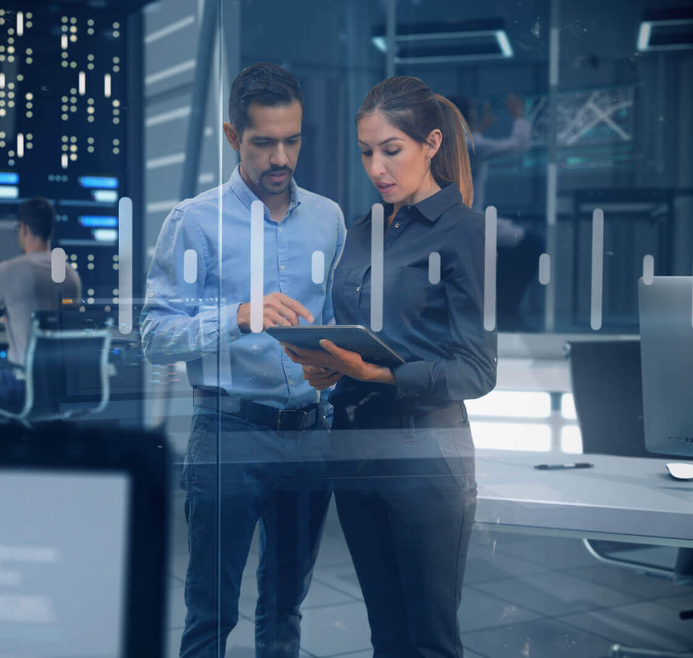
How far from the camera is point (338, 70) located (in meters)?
1.73

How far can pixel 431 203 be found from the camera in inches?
57.7

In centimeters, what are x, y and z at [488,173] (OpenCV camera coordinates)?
(35, -38, 185)

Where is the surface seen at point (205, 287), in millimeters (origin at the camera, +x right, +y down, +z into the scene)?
(-279, -82, 1493)

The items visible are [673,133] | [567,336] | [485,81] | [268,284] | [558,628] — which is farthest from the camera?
[673,133]

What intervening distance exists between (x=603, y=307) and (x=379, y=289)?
686 millimetres

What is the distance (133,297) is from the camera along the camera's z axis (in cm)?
154

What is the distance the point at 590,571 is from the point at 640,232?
3.85ft

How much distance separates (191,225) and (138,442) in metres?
0.47

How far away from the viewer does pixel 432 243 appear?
144cm

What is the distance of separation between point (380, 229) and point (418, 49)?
1.08 m

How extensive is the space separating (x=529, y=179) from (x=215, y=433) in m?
2.21

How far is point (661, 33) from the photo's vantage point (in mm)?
3730

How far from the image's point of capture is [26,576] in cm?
149

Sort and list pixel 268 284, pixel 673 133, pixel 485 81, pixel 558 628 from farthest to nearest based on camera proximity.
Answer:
pixel 673 133, pixel 485 81, pixel 558 628, pixel 268 284

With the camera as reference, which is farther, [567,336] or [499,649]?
[567,336]

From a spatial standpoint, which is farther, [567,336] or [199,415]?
[567,336]

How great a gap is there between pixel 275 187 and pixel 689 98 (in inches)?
125

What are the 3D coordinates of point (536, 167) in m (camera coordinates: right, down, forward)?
(0.96, -0.81, 3.79)

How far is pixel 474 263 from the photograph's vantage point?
4.89 feet

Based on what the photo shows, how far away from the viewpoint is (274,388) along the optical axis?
4.99ft

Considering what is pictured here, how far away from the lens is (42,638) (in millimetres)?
1454

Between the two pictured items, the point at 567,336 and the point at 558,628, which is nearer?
the point at 558,628
